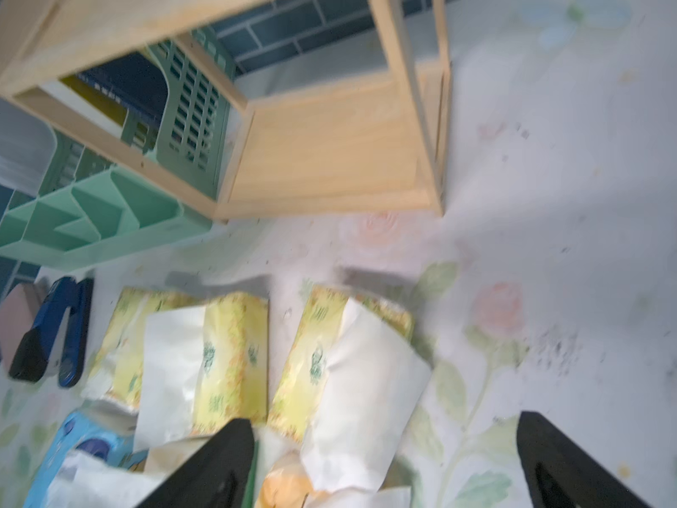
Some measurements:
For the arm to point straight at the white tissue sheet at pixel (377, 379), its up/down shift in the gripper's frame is 3.5in down.
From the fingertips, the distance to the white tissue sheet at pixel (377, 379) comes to 5.3in.
